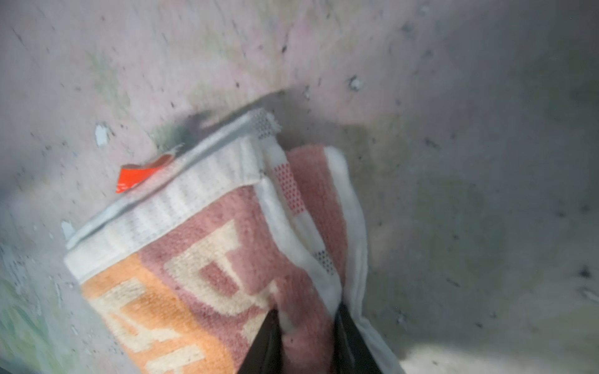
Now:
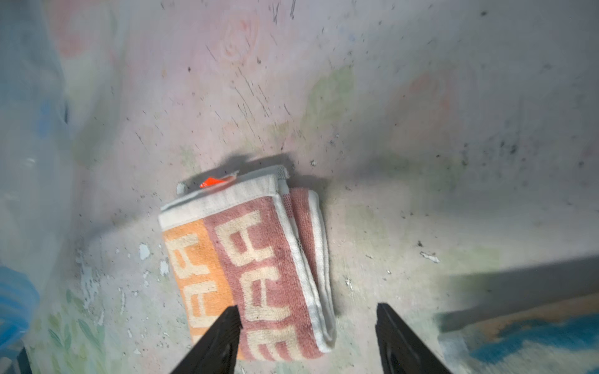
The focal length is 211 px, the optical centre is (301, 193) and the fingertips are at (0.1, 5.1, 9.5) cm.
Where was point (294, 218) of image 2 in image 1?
[309, 213]
